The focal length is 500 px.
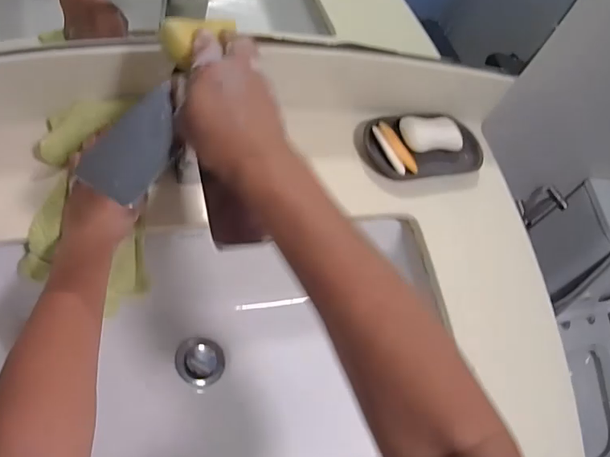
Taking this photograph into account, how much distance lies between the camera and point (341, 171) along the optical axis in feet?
1.921

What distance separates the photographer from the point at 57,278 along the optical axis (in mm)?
345

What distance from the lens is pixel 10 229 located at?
0.435 m

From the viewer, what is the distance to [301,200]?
293 mm

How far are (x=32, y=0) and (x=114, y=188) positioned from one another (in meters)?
0.683

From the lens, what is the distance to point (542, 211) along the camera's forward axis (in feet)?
3.372

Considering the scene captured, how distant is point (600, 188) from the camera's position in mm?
1011

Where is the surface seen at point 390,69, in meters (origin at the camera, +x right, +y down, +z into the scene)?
(0.111, -0.193, 0.581)

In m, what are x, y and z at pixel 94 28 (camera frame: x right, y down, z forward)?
(-0.233, -0.245, 0.516)

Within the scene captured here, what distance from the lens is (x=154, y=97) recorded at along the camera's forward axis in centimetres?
35.5

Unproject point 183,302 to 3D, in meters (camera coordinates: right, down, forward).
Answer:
(-0.145, 0.089, 0.577)

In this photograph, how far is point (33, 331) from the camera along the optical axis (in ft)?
0.960

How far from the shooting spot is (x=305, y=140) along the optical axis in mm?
587
